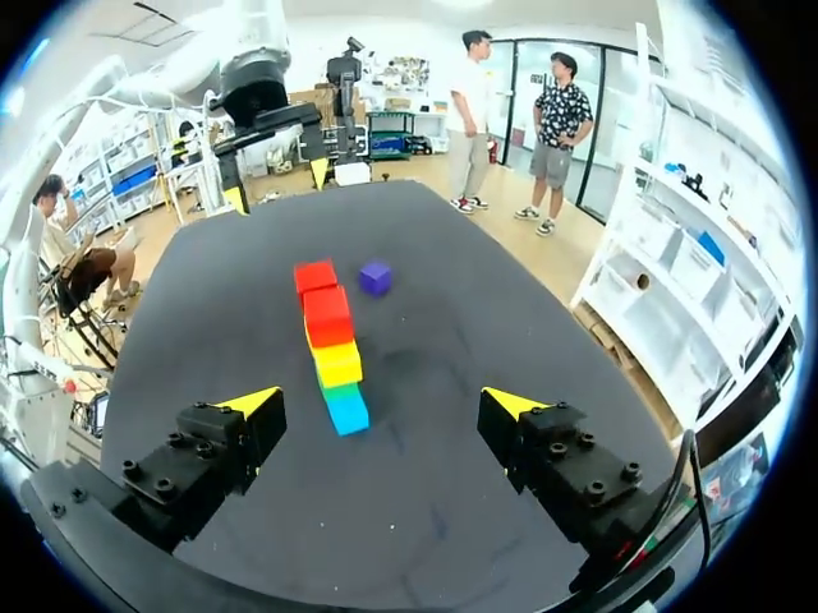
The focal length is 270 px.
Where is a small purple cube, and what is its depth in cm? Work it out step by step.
Position in the image: (376, 275)
Edges: (375, 262), (375, 295)
Size in the image = 295 - 262 = 33 px
True size ≈ 4.4 cm
Depth = focal length * true size / size in the image = 270 * 4.4 / 33 = 36.0 cm
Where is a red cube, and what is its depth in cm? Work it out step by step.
Position in the image: (327, 318)
Edges: (322, 288), (333, 345)
Size in the image = sqrt((333 - 322)^2 + (345 - 288)^2) = 58 px
True size ≈ 4.0 cm
Depth = focal length * true size / size in the image = 270 * 4.0 / 58 = 18.6 cm
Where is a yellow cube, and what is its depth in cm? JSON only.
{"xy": [339, 367], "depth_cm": 18.1}
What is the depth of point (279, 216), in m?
0.556
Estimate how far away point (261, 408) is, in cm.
8.2
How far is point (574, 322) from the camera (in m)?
0.314
